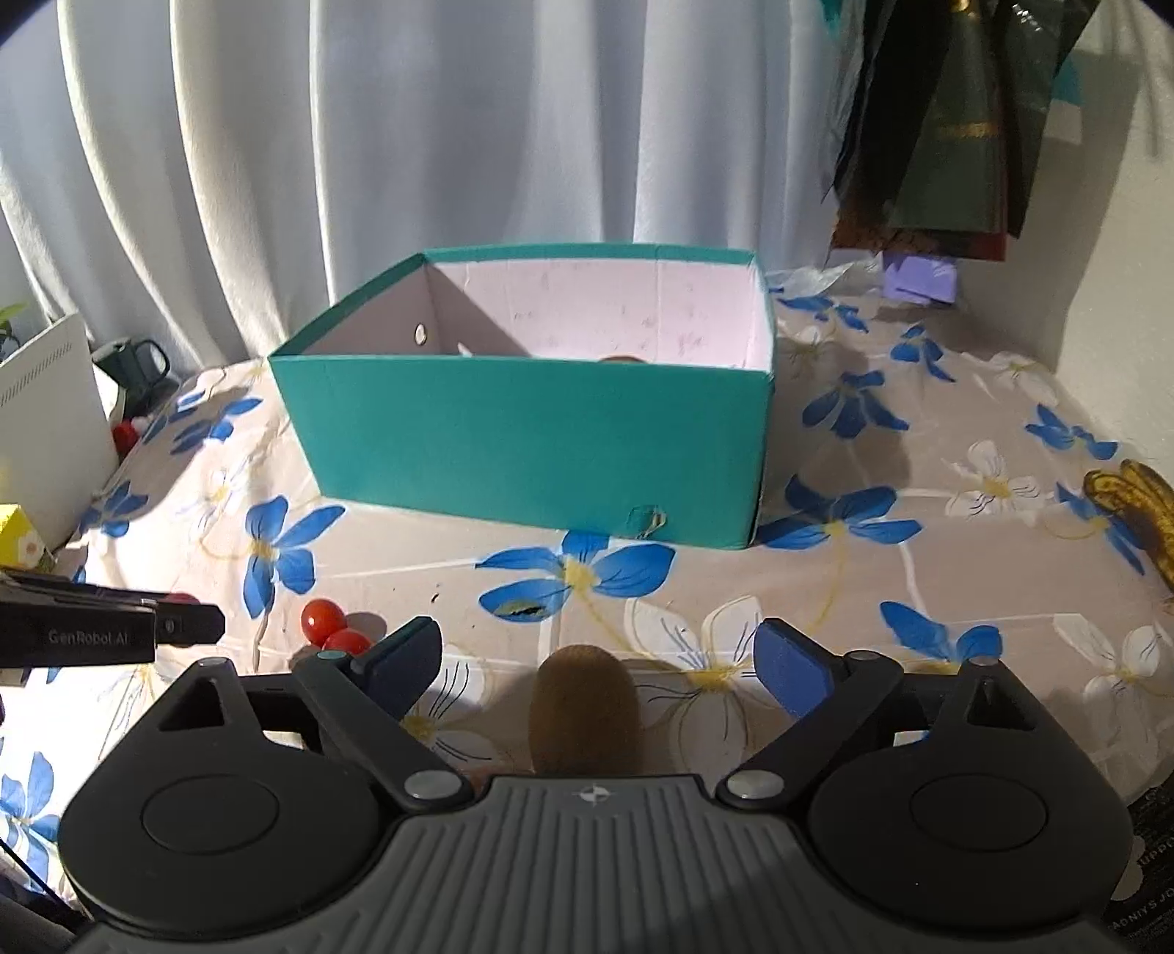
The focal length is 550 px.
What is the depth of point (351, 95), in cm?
38.7
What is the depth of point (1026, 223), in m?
0.405
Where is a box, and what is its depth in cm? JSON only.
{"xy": [529, 439], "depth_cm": 27.8}
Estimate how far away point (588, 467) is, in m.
0.281
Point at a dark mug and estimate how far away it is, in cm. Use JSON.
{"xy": [136, 366], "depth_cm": 49.5}
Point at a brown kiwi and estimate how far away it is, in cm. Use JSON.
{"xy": [582, 708], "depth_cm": 20.8}
